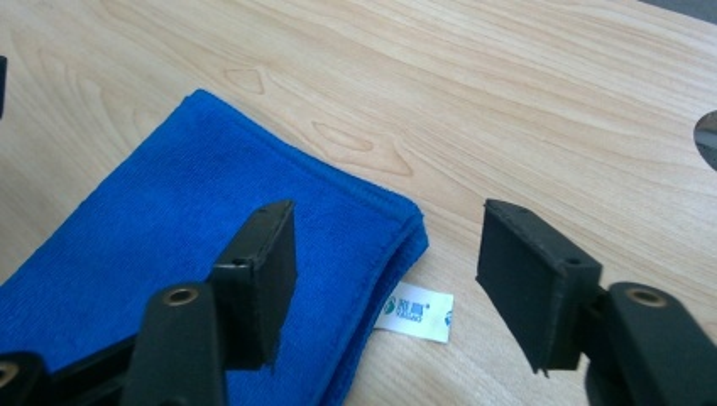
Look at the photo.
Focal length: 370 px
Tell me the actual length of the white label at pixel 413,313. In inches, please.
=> 1.1 in
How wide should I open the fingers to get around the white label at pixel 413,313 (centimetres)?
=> 2.0 cm
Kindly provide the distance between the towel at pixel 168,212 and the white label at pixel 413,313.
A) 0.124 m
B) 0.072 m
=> A) 0.124 m
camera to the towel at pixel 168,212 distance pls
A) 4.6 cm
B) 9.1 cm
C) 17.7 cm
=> C) 17.7 cm
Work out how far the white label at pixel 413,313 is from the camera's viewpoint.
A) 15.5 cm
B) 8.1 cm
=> A) 15.5 cm
